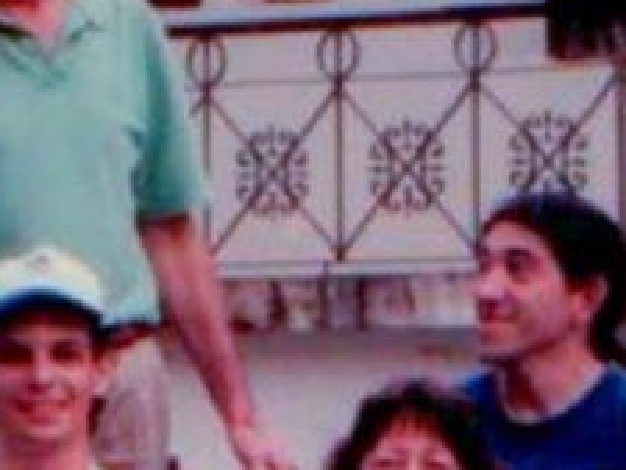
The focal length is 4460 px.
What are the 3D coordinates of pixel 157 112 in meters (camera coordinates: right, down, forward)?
(-0.31, -0.24, 8.80)

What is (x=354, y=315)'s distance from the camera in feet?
54.0

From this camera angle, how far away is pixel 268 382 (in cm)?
1685

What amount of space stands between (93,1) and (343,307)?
7.84 meters

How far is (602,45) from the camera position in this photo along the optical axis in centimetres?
1716

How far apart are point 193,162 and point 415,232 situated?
825cm

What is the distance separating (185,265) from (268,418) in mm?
7789

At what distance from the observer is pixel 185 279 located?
8.92 m

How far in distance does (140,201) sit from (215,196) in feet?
28.1

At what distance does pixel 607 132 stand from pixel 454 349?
105 cm

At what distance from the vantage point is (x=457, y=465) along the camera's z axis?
785 centimetres

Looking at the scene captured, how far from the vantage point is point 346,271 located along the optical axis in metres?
16.8

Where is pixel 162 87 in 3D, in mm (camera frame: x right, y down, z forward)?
(-296, -291, 8805)

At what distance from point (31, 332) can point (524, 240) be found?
114 centimetres

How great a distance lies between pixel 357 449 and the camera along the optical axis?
790 centimetres

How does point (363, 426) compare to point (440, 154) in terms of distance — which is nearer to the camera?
point (363, 426)

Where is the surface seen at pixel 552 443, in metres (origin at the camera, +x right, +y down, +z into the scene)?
(0.44, 0.39, 8.29)

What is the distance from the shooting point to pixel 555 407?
834cm

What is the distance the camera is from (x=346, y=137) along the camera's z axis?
1736 centimetres
